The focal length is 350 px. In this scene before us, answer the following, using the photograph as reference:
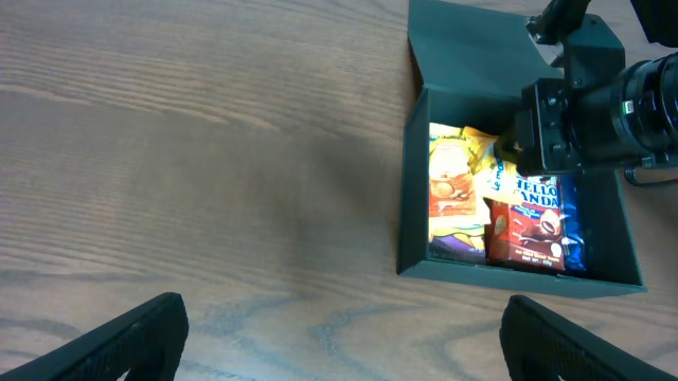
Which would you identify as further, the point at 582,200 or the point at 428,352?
the point at 582,200

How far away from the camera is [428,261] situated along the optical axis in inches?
11.29

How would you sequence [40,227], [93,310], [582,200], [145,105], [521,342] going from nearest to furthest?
[521,342] < [93,310] < [40,227] < [582,200] < [145,105]

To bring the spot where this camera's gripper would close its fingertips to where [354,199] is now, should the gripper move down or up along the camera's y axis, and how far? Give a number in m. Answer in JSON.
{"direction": "up", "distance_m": 0.025}

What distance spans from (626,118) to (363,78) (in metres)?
0.290

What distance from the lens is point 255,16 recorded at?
47.1cm

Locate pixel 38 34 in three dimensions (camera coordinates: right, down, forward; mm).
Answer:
(-377, -195, 423)

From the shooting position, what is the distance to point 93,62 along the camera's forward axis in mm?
415

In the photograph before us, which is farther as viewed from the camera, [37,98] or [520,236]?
[37,98]

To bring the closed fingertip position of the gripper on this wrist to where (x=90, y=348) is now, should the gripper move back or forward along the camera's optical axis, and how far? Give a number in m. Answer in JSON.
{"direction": "back", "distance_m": 0.032}

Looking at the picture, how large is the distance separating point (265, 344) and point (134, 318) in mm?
267

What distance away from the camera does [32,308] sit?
0.308 metres

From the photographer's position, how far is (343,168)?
394mm

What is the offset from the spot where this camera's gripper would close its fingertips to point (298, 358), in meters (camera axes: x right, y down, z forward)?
(-0.039, 0.120, 0.220)

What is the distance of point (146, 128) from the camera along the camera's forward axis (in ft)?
1.273

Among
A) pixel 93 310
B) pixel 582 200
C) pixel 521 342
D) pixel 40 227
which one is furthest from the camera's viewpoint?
pixel 582 200

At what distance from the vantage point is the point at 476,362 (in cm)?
32.9

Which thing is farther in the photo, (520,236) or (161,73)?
(161,73)

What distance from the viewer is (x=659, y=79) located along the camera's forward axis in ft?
0.704

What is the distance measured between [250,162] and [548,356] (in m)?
0.351

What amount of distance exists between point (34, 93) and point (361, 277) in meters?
0.426

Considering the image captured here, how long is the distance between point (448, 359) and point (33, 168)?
1.527 feet

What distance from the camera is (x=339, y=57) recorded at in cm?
45.7

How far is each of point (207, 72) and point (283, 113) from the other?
4.42 inches

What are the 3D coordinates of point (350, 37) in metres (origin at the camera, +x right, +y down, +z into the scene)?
(0.011, -0.212, 0.473)

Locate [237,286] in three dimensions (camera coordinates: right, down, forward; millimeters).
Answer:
(-101, 92, 333)

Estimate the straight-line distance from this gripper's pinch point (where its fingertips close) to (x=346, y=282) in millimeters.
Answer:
257
